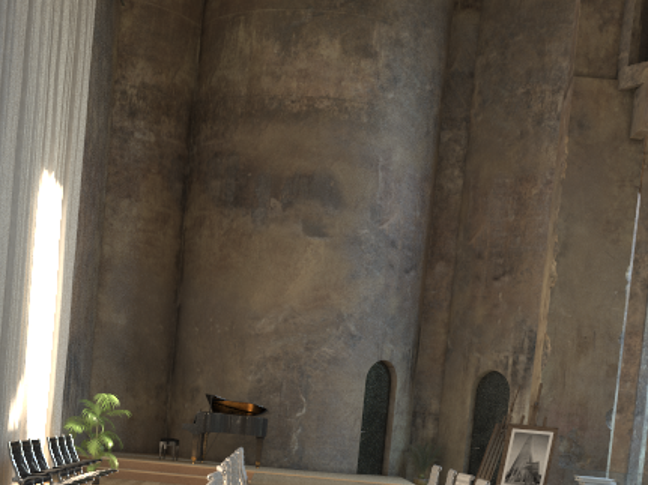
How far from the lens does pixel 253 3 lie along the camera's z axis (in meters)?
26.7

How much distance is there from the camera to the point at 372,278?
2607 centimetres

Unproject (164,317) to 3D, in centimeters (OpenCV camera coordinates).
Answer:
(-321, 149, 2686)

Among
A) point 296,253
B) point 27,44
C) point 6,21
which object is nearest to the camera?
point 6,21

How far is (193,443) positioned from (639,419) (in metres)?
7.95

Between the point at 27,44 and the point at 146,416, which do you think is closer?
the point at 27,44

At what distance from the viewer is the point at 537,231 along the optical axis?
26.2 meters

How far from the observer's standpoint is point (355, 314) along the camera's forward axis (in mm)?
25831

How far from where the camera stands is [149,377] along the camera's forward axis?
86.7 feet

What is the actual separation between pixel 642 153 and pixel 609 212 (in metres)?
0.93

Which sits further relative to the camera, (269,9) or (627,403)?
(269,9)

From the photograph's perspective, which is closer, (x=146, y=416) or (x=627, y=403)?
(x=627, y=403)

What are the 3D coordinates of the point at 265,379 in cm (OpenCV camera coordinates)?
(-112, 259, 2544)

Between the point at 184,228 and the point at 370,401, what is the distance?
5.25 m

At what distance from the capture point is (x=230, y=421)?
78.3ft

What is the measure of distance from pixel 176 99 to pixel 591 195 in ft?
34.4

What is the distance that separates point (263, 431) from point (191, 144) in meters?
6.68

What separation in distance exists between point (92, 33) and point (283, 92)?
16.5 feet

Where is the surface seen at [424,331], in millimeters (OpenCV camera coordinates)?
(2080, 1818, 27581)

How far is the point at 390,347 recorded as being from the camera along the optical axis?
26.3 meters

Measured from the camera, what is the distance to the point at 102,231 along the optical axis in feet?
84.9

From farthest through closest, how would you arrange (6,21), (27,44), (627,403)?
(627,403) → (27,44) → (6,21)

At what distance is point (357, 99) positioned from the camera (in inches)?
1032
